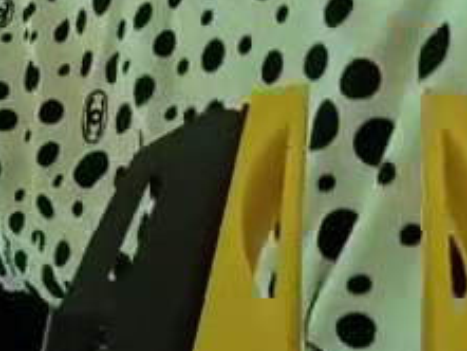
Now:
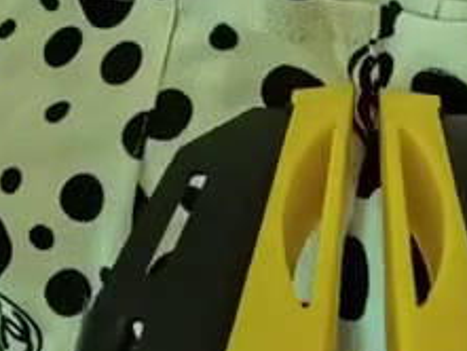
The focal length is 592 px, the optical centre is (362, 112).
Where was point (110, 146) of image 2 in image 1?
out of view
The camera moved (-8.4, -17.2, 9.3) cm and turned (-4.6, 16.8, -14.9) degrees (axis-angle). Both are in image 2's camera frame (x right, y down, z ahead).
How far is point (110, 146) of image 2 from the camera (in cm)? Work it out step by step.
Same point in image 1: out of view, so can't triangulate
Depth ≈ 19.5 cm
